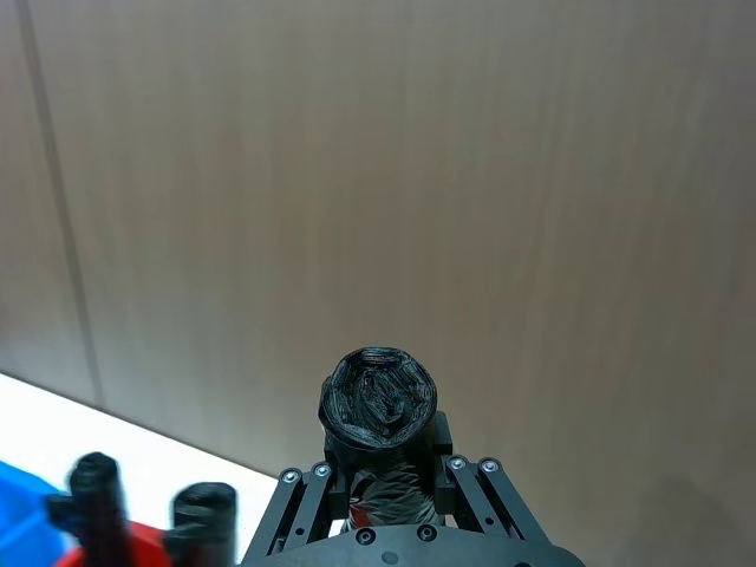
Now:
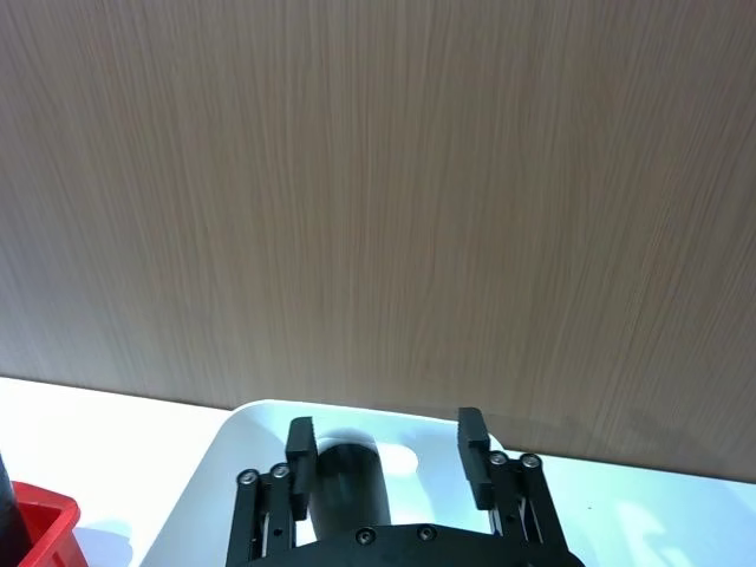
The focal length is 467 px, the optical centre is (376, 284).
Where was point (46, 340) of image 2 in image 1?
[233, 424]
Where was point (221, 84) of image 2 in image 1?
[444, 251]
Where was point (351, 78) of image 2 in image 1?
[561, 262]
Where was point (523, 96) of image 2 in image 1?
[727, 296]
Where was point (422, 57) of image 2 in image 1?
[630, 254]
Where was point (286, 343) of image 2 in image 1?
hidden
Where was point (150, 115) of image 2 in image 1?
[377, 266]
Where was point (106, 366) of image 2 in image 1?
[277, 456]
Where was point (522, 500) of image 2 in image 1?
on the gripper
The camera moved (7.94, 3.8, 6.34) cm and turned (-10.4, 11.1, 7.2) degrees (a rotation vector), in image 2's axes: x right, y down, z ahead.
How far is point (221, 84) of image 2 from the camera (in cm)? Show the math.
Match in image 1: (444, 251)
Lens distortion: small
With the camera's turn undone = (444, 251) rotated by (10.4, -11.1, -7.2) degrees = (343, 162)
Parallax in x = 343 - 221 = 122 px
Pixels from centre = 343 - 376 = -33 px
Depth = (focal length * move right - pixels from centre * move ahead) / parallax = (467 * 7.94 - (-33) * 6.34) / 122 = (3707.98 - (-209.22)) / 122 = 3917.2 / 122 = 32.1 cm
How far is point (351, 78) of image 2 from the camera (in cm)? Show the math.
Match in image 1: (561, 262)
Lens distortion: small
With the camera's turn undone = (561, 262) rotated by (10.4, -11.1, -7.2) degrees = (457, 162)
Parallax in x = 457 - 351 = 106 px
Pixels from centre = 457 - 376 = 81 px
Depth = (focal length * move right - pixels from centre * move ahead) / parallax = (467 * 7.94 - 81 * 6.34) / 106 = (3707.98 - 513.54) / 106 = 3194.44 / 106 = 30.1 cm
